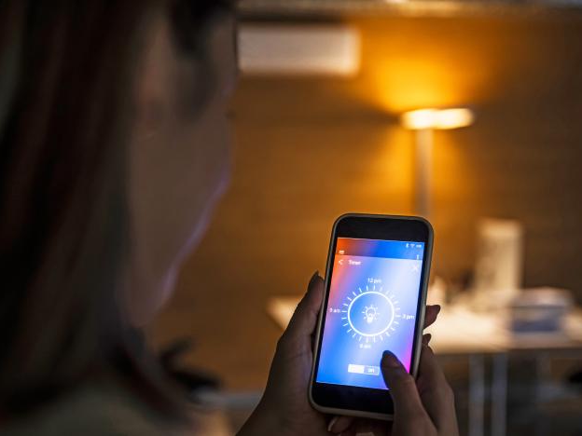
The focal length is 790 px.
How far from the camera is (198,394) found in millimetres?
3866

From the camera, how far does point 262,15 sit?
4739 millimetres

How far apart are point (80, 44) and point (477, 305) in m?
4.07

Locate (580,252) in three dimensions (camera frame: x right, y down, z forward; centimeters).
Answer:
(187, 22, 516)

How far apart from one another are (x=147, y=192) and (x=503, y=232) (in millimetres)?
3706

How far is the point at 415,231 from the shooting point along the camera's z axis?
0.89m

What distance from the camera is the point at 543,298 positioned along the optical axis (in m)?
3.55

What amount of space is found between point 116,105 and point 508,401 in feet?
15.9

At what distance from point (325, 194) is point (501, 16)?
159cm

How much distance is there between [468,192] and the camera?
5.00 m

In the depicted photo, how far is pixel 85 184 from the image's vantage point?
284mm

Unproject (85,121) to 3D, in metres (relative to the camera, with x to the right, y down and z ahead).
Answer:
(-0.08, -0.04, 0.29)

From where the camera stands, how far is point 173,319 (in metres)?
4.72

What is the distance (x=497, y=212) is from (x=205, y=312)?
1.95 m

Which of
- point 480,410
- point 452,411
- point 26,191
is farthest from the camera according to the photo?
point 480,410

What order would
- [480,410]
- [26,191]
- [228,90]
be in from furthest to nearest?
[480,410] → [228,90] → [26,191]

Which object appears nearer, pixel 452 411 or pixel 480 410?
pixel 452 411

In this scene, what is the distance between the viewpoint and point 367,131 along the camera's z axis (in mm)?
4869

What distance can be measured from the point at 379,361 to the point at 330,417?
8cm

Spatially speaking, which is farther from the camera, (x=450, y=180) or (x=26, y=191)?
(x=450, y=180)

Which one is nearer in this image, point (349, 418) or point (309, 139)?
point (349, 418)

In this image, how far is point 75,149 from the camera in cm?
29

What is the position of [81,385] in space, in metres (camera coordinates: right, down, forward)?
(-0.08, 0.06, 0.28)
